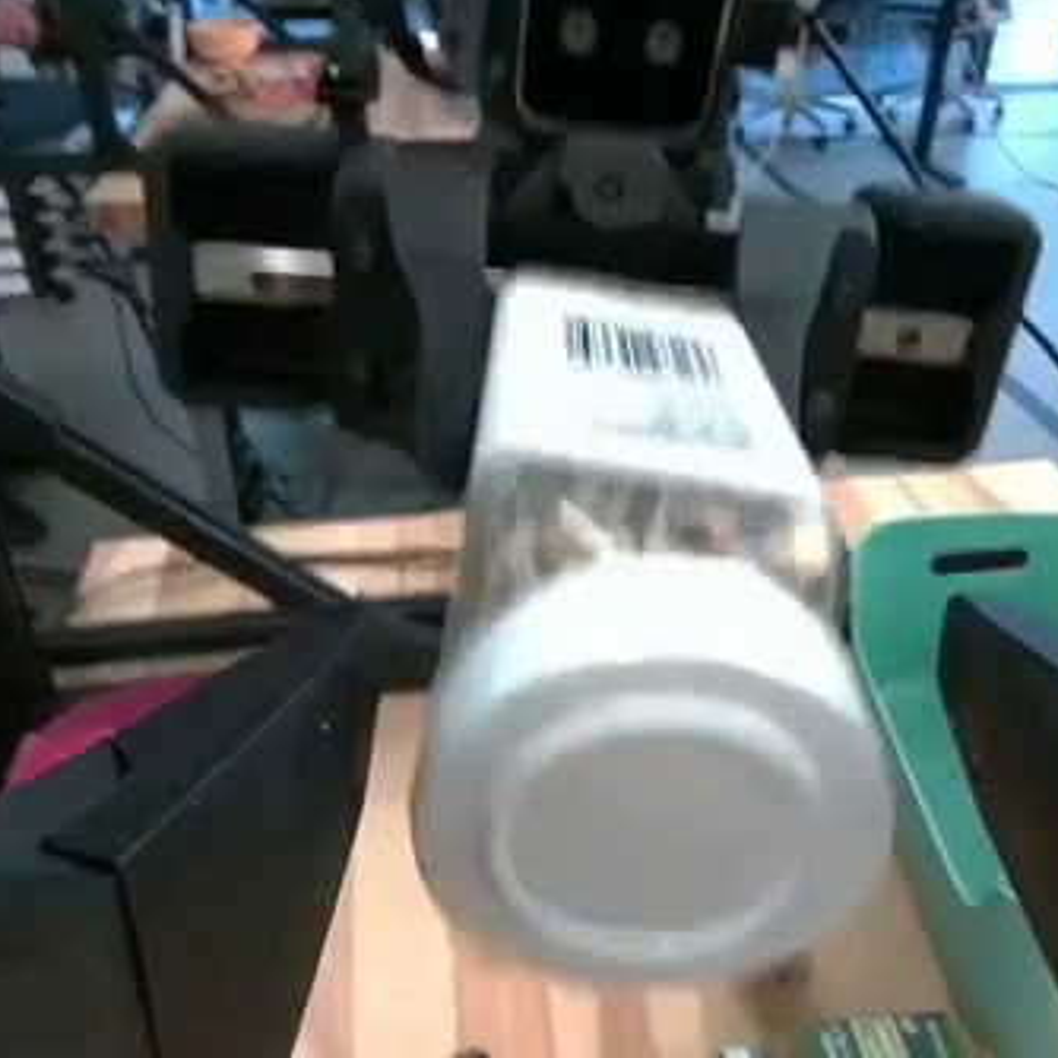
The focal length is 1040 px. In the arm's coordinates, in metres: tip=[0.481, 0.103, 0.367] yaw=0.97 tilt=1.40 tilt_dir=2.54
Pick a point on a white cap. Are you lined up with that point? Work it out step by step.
White cap: at (654, 799)
Where the gripper would land, going straight down: (687, 659)
Gap right in the image ~ -0.005 m
Gap up in the image ~ -0.021 m
Image right, in the arm's axes = (cos(yaw), sin(yaw)) = (cos(0.97), sin(0.97)) = (0.565, 0.825)
Image up, in the arm's axes = (-sin(yaw), cos(yaw)) = (-0.825, 0.565)
Move = gap right * image right + gap up * image up = -0.005 * (0.565, 0.825) + (-0.021) * (-0.825, 0.565) = (0.015, -0.016) m
Goal = tip + move = (0.481, 0.103) + (0.015, -0.016) = (0.496, 0.087) m
Length of the move = sqrt(0.015**2 + (-0.016)**2) = 0.022 m
Lined up (within 0.02 m)? 0.022 >= 0.02, so no
